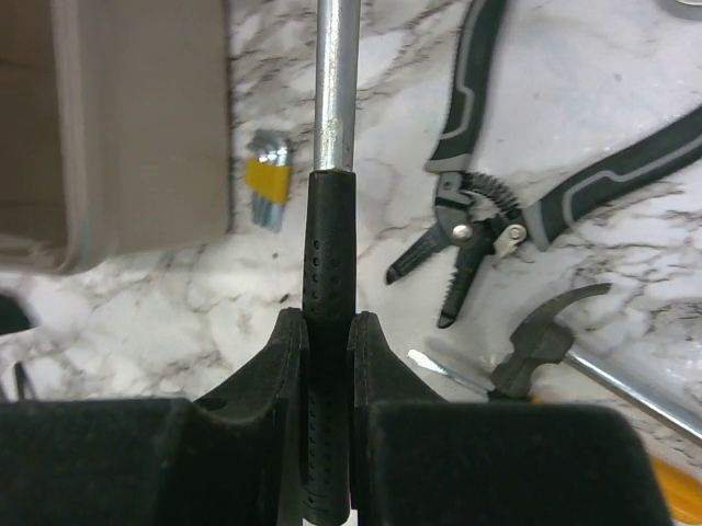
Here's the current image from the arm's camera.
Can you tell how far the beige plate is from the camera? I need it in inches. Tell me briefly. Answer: I can't tell, because I don't see any beige plate.
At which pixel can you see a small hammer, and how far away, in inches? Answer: <548, 341>, 7.2 inches
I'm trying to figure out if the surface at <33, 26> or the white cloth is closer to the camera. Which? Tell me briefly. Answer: I can't spot any white cloth.
